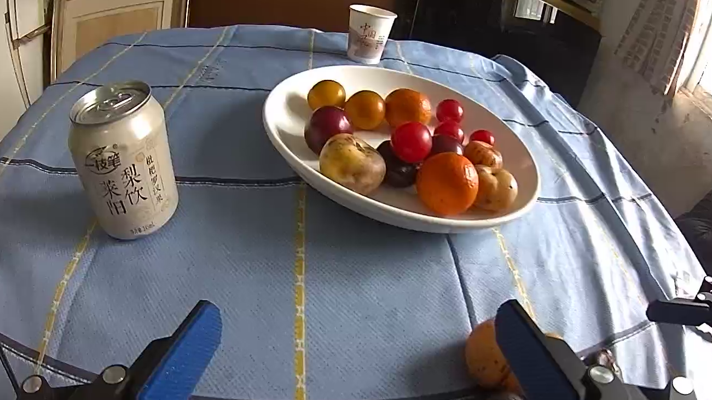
A robot ignoring depth compares the image sizes of the red tomato at pixel x=412, y=140 and the paper cup. Would it underestimate or overestimate the true size of the red tomato at pixel x=412, y=140 relative to the paper cup?
Overestimate.
If a level laser beam moves upward across the image from its bottom, which of the paper cup or the red tomato at pixel x=412, y=140 does it cross first?
The red tomato.
At a constant speed, which of the paper cup or the red tomato at pixel x=412, y=140 would the camera reach sooner if heading straight for it?
The red tomato.
